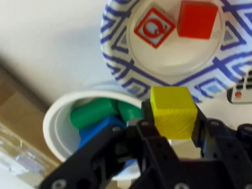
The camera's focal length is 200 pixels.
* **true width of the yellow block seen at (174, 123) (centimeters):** 3.2
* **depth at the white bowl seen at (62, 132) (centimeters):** 23.9
